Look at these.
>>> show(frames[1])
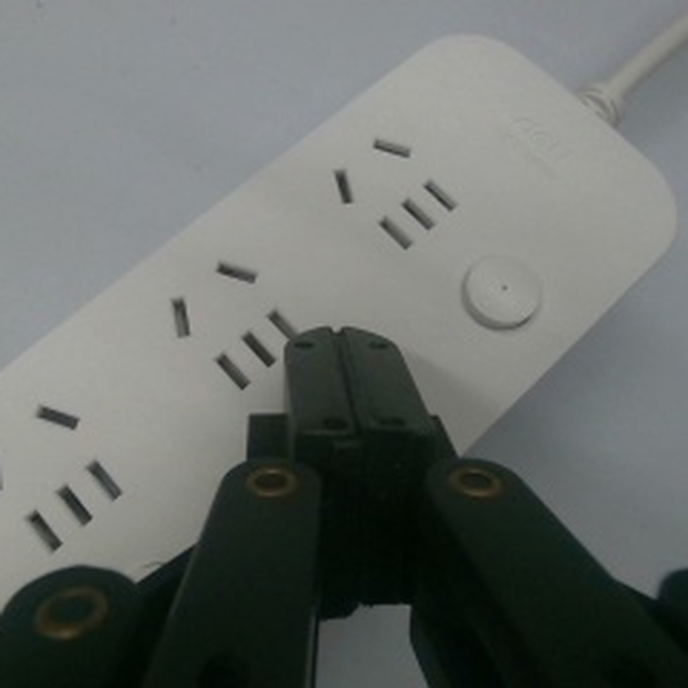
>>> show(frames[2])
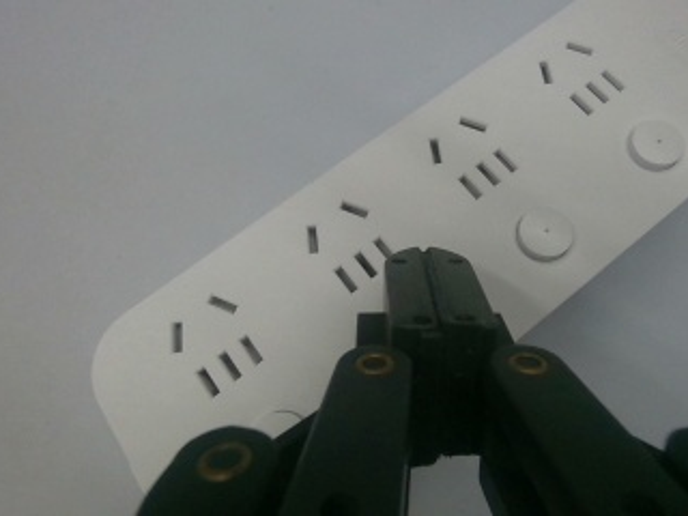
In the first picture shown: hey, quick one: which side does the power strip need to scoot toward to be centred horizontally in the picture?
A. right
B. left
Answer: A
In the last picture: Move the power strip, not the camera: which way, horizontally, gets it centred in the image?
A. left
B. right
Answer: A
